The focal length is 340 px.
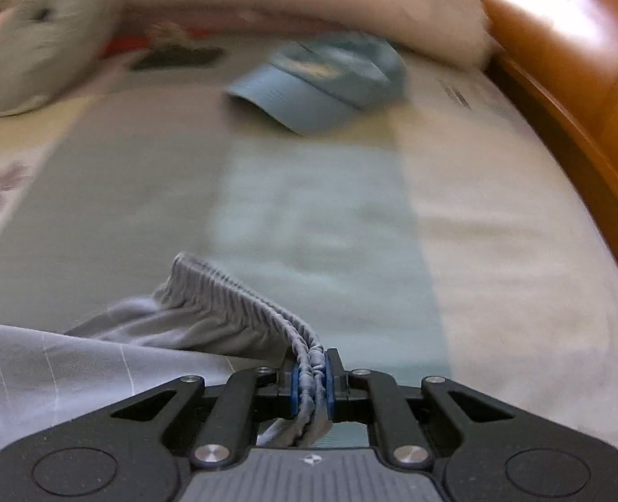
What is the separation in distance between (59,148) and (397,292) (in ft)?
1.303

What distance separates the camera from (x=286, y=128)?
347mm

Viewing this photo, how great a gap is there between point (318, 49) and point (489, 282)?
0.372 metres

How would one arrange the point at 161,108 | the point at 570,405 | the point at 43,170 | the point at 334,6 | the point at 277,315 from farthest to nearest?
the point at 334,6 > the point at 161,108 > the point at 43,170 > the point at 570,405 > the point at 277,315

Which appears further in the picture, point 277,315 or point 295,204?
point 295,204

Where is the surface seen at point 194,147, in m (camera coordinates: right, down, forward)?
(-0.115, -0.106, 0.314)

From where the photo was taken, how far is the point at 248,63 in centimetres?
45.6

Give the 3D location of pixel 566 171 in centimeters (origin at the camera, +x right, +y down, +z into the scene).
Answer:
(41.4, -14.0, 41.7)

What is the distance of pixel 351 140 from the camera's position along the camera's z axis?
34.7 cm

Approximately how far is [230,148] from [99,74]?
0.370 metres

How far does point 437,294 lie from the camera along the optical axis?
0.235m

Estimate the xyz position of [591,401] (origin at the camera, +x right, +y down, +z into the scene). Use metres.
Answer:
(0.231, 0.116, 0.180)

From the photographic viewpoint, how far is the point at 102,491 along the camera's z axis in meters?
0.037

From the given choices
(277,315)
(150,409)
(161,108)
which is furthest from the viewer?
(161,108)

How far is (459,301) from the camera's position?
233 mm

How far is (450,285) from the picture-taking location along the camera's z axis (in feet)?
0.792

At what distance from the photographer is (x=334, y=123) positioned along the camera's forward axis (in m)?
0.360

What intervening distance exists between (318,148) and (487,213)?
181 mm

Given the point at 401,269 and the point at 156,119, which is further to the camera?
the point at 156,119

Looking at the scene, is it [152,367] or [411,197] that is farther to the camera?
[411,197]

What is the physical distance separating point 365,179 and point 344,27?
1.455 ft

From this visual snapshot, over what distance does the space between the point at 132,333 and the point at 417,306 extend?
187 millimetres

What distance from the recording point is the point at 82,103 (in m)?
0.373
